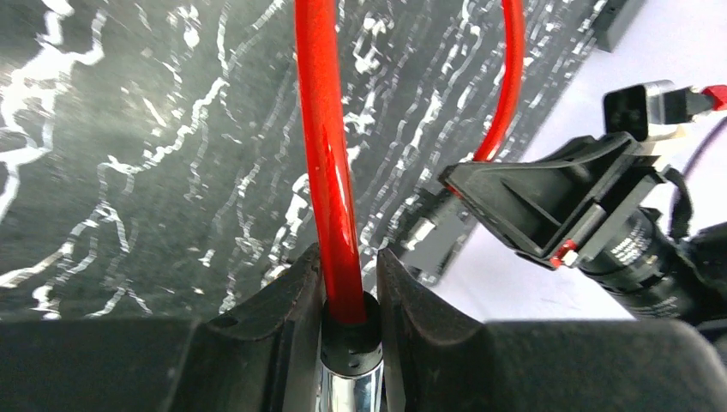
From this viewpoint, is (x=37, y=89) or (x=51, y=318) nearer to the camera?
(x=37, y=89)

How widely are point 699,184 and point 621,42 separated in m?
0.28

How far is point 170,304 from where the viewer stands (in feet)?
0.95

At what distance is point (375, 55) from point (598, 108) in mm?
579

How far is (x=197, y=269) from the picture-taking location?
0.29 meters

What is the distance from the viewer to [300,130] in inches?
11.13

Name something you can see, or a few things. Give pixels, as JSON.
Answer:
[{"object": "red cable", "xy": [330, 171]}]

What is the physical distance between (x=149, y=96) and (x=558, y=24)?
0.53 metres

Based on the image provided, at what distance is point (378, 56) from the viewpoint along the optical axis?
0.971ft

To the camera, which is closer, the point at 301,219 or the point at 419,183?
the point at 301,219

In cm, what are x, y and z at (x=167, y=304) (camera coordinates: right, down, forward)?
(-14.8, 7.4, 28.8)

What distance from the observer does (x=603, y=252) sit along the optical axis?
24.8 cm

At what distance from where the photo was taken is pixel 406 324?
0.242 feet

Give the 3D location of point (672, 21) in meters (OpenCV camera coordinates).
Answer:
(0.532, -0.316, 0.617)

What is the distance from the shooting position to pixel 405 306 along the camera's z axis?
3.33 inches

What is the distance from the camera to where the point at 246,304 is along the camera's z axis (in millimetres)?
87

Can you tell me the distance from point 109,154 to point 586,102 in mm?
763

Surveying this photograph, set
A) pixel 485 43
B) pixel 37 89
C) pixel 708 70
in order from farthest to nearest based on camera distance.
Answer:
1. pixel 708 70
2. pixel 485 43
3. pixel 37 89
